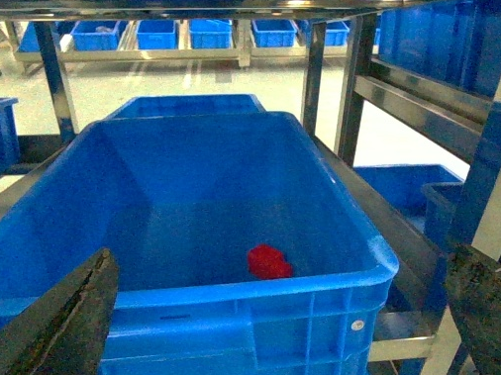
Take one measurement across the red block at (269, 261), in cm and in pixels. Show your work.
Real size ≈ 5.1 cm
Edge pixels: (248, 261), (286, 261)
Size in pixels = 286 − 248 = 38 px
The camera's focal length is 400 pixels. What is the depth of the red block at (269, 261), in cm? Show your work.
Distance from the camera = focal length × real size / size in pixels = 400 × 5.1 / 38 = 53.7 cm
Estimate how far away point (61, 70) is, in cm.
102.1
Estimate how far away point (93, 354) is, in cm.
8.9
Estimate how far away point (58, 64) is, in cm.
99.9
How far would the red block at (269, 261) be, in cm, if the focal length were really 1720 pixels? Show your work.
Distance from the camera = focal length × real size / size in pixels = 1720 × 5.1 / 38 = 230.8 cm
